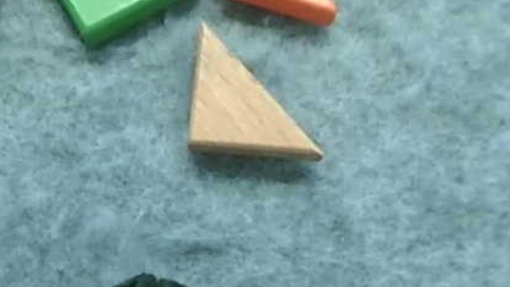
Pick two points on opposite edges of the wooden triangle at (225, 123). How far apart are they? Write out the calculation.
Actual span ≈ 2.4 cm
Edges: (196, 151), (264, 89)
Span in pixels = √((264 − 196)² + (151 − 89)²) = 92 px
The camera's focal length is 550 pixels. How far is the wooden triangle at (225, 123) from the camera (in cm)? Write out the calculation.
Depth = focal length × actual span / span in pixels = 550 × 2.4 / 92 = 14.3 cm
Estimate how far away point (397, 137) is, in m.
0.15
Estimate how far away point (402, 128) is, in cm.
15.2
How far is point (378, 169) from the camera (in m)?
0.15
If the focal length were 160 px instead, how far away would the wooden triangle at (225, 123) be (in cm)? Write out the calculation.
Depth = focal length × actual span / span in pixels = 160 × 2.4 / 92 = 4.2 cm
